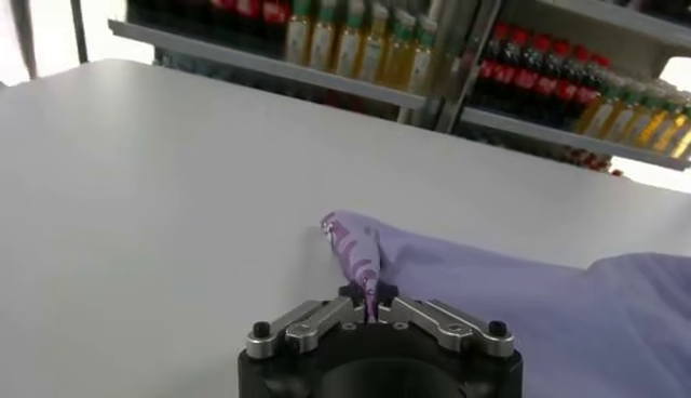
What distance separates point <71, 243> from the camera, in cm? 21.8
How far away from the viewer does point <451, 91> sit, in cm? 97.0
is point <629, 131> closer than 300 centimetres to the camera Yes.
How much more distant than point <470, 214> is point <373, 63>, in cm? 64.2
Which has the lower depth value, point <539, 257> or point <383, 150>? point <539, 257>
